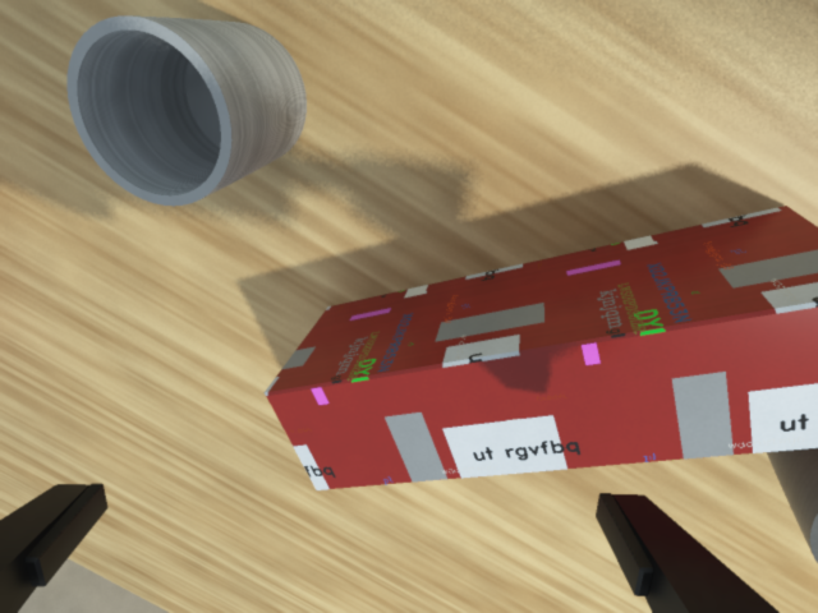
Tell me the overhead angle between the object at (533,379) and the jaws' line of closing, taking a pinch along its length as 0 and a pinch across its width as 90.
21°
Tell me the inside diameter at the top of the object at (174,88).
3.8 cm
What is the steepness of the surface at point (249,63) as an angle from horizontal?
89°
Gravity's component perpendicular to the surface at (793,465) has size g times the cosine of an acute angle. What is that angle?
87°
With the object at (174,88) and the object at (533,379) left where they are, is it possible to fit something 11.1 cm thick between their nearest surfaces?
no
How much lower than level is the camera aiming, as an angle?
59°
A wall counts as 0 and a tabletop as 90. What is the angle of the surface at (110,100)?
0°
